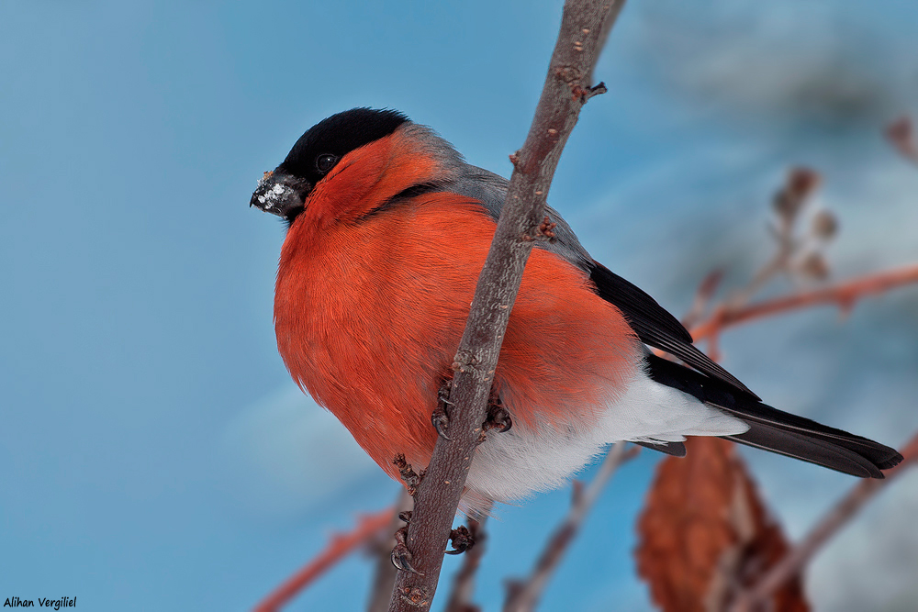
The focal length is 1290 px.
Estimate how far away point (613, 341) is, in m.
0.273
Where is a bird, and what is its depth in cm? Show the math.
Location: (557, 332)
Endpoints: (250, 204), (878, 474)
Apparent size = sqrt((878 - 250)**2 + (474 - 204)**2) = 684 px
Actual size ~ 14.5 cm
Depth = focal length * actual size / apparent size = 1290 * 14.5 / 684 = 27.3 cm
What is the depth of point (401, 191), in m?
0.280
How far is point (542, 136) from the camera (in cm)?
21.5
